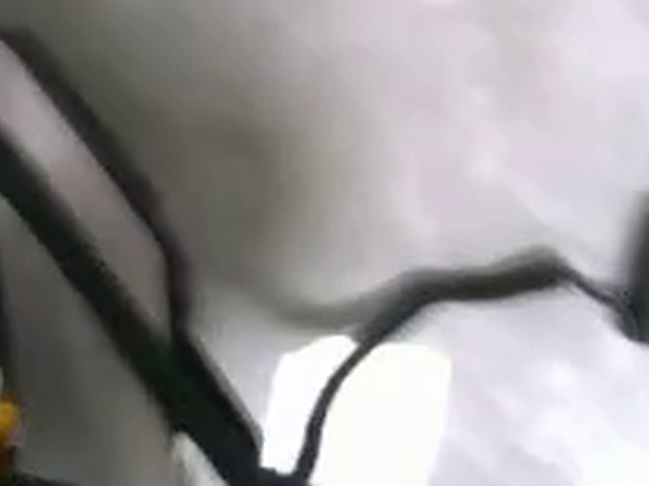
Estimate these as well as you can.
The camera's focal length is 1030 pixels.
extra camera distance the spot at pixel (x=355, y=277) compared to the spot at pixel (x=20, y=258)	11 in
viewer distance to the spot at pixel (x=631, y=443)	33 in
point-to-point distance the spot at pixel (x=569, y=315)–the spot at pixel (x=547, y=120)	6 in
